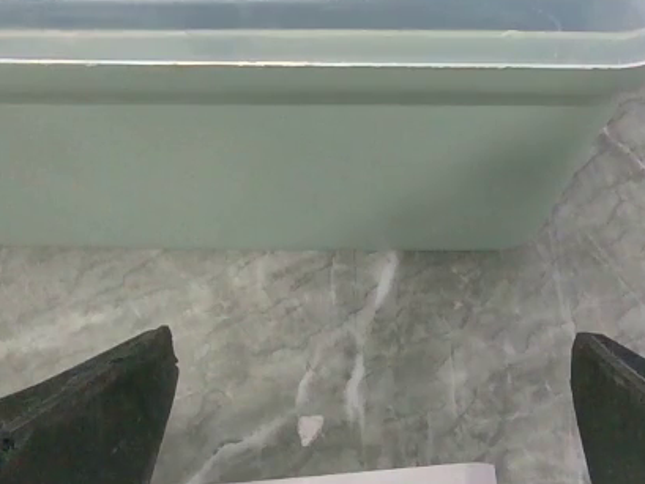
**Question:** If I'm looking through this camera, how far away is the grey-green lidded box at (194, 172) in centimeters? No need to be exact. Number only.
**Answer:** 18

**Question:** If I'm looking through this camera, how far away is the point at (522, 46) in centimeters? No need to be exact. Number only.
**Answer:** 13

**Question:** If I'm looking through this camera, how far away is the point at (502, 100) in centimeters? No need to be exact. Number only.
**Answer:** 14

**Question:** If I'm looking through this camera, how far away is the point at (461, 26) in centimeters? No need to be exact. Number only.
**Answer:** 13

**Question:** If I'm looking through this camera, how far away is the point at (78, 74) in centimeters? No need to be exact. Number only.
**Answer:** 14

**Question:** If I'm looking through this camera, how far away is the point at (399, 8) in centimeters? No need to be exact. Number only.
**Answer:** 13

